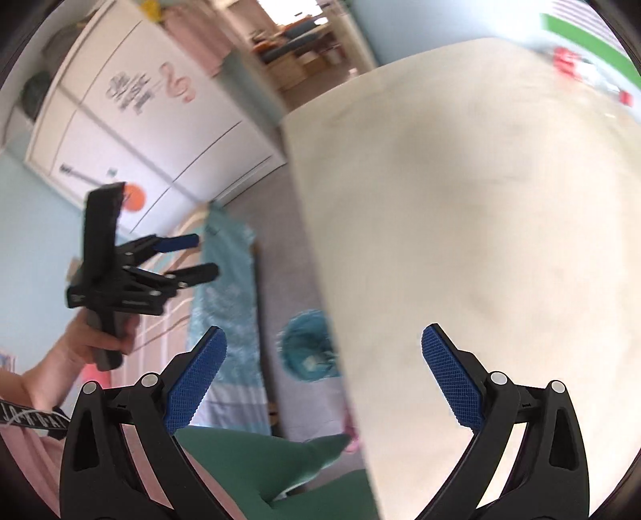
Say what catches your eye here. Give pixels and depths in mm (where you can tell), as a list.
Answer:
- bin (307,348): 919 mm
- white wardrobe (132,120)
- teal-covered bed (228,288): 1061 mm
- cream table (481,240): 195 mm

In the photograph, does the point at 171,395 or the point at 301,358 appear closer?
the point at 171,395

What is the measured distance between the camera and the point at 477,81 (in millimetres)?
282

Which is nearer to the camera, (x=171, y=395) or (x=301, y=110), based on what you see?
(x=171, y=395)

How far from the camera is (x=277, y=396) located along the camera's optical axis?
1016 millimetres

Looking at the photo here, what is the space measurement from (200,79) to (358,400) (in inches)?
71.00

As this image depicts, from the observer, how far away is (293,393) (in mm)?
991

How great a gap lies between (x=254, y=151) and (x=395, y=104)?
1639 millimetres

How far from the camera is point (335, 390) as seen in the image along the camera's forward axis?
916mm

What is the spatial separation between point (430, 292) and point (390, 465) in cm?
15.6

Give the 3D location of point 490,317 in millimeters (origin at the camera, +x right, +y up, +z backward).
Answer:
(136, -45, -165)

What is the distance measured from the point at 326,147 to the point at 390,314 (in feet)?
0.951

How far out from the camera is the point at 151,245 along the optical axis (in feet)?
0.808

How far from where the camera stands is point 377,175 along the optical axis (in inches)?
11.40

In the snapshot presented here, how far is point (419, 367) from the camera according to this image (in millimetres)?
177

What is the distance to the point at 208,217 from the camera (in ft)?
3.711

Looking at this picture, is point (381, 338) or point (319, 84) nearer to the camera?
point (381, 338)

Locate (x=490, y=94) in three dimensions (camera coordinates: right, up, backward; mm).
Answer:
(268, 274, -259)
